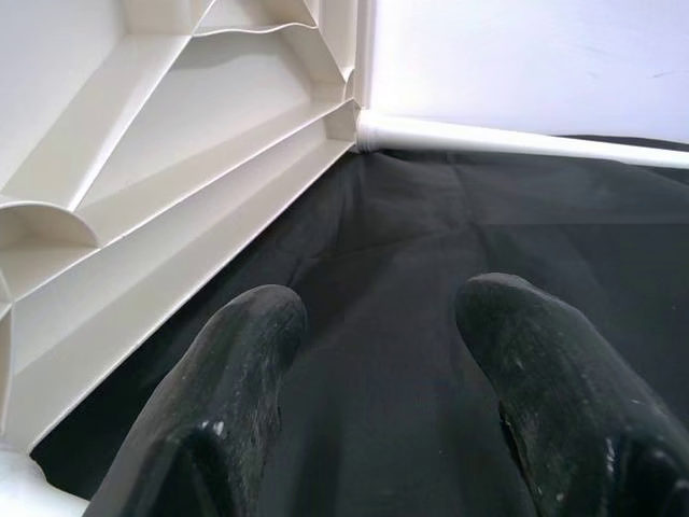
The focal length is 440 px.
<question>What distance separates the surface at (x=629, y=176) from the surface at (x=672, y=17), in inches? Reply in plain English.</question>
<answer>distance from the surface at (x=629, y=176) to the surface at (x=672, y=17) is roughly 6.7 inches</answer>
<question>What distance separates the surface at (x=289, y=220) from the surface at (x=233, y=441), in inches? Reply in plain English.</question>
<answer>distance from the surface at (x=289, y=220) to the surface at (x=233, y=441) is roughly 10.7 inches</answer>
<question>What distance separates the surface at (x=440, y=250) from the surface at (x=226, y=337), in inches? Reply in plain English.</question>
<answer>distance from the surface at (x=440, y=250) to the surface at (x=226, y=337) is roughly 9.2 inches</answer>
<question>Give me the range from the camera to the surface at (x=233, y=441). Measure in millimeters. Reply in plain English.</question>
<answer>The depth of the surface at (x=233, y=441) is 60 millimeters.</answer>
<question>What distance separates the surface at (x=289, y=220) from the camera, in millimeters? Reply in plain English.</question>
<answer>The surface at (x=289, y=220) has a depth from the camera of 327 millimeters.</answer>
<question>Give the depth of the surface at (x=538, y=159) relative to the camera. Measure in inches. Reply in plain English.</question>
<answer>The distance between the lens and the surface at (x=538, y=159) is 19.3 inches.</answer>
